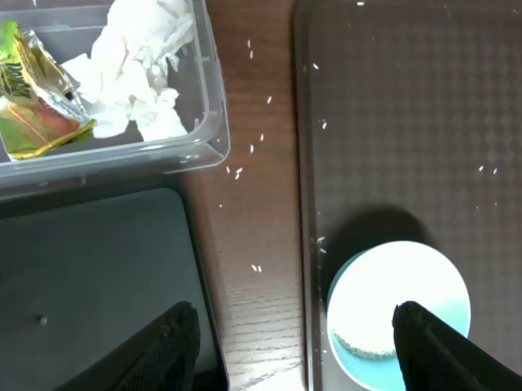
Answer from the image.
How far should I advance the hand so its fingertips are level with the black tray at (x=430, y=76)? 0.279 m forward.
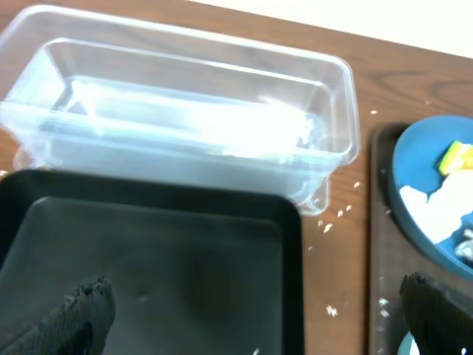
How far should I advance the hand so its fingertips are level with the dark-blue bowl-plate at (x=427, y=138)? 0.298 m forward.
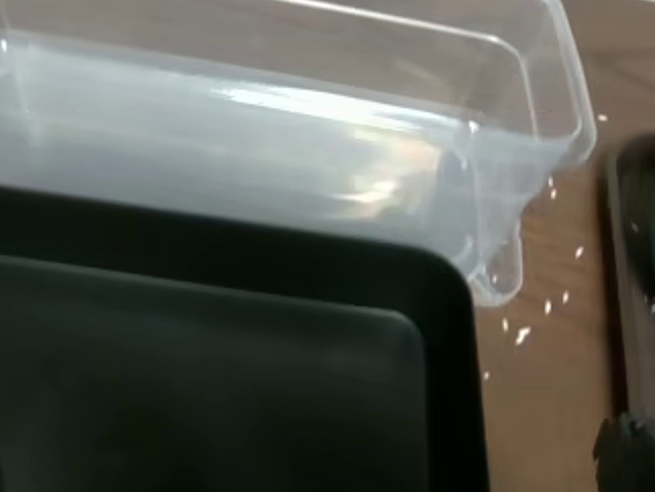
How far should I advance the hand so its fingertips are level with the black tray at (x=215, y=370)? 0.156 m forward.
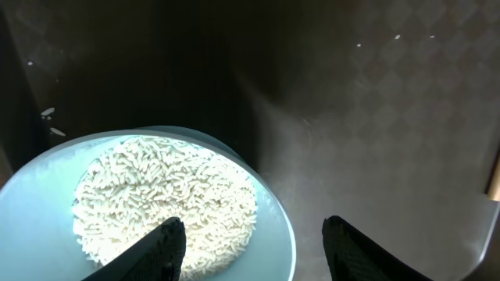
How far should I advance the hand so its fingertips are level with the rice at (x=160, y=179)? 0.040 m forward.
